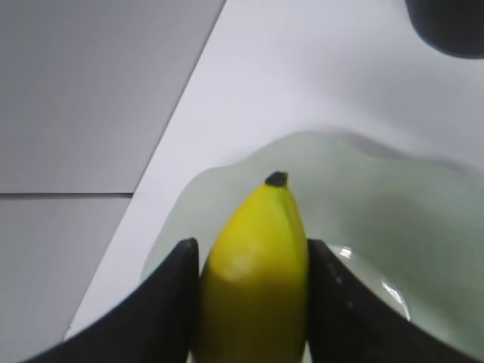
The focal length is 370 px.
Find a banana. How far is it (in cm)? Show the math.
Location: (254, 280)
Edge pixels: (205, 266), (308, 269)
Size in pixels = sqrt((308 - 205)^2 + (269 - 266)^2) = 103 px
Real size: about 2.9 cm
Depth = focal length * real size / size in pixels = 370 * 2.9 / 103 = 10.4 cm
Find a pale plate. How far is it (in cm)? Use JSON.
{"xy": [378, 226], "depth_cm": 21.5}
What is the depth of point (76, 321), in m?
0.33
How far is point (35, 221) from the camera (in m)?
0.25
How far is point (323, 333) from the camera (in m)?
0.09
